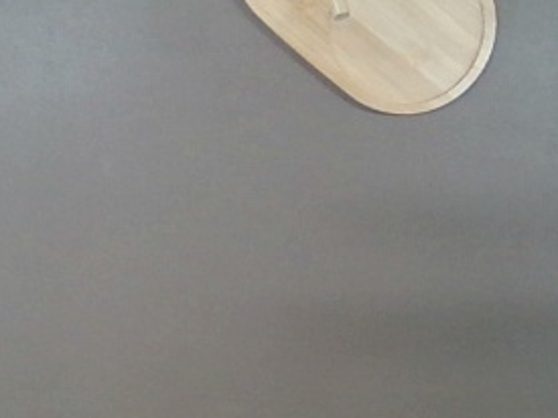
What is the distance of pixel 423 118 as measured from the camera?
2.086ft

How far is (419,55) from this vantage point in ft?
2.042

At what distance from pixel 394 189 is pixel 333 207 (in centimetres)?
5.0

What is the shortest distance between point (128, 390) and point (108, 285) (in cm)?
9.1

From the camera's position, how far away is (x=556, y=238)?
2.151 ft

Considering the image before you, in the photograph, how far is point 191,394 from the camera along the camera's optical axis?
25.52 inches

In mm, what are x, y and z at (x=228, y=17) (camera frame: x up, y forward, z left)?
(149, 614, 40)

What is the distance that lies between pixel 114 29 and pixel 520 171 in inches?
13.39

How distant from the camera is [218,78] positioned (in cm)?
61.9

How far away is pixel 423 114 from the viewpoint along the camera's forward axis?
2.085 feet

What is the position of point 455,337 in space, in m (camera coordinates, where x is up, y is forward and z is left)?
(-0.106, 0.659, -0.143)

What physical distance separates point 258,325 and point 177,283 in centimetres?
7.5

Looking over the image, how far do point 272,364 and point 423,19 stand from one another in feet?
0.980

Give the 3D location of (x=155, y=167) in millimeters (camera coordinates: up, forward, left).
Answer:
(33, 623, 99)

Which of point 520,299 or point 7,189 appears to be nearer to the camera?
point 7,189

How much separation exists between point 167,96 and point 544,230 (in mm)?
321

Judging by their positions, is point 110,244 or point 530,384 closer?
point 110,244

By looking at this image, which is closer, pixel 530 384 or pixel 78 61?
pixel 78 61

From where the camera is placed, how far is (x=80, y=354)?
63.7 cm

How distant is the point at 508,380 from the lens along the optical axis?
2.190ft

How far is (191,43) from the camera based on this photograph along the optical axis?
614mm
